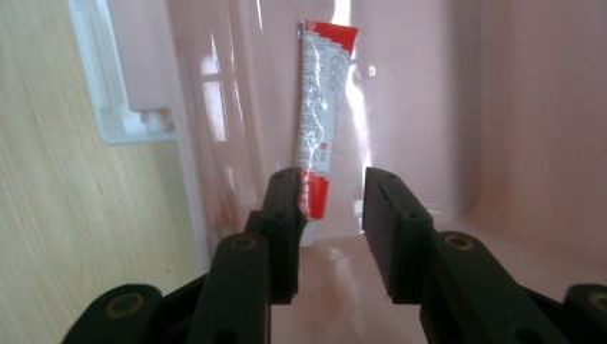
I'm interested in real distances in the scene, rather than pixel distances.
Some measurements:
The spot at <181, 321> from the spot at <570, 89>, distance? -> I'd say 17.9 cm.
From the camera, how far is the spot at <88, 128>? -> 18.4 cm, roughly.
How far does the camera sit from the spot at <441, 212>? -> About 21.6 cm from the camera.
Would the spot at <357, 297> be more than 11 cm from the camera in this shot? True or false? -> true
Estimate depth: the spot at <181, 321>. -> Maybe 6.2 cm.
